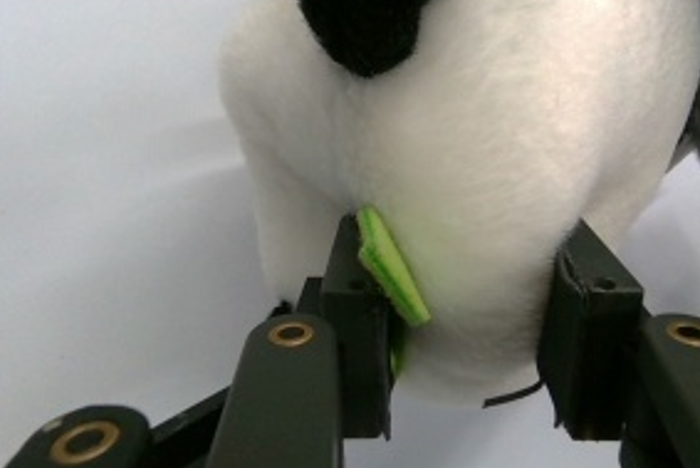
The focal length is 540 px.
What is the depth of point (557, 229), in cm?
8.6
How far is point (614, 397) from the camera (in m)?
0.08
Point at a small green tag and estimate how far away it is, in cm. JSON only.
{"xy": [382, 263], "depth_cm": 8.4}
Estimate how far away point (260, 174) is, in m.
0.11
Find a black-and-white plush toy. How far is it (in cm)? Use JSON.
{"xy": [466, 65], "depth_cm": 9.7}
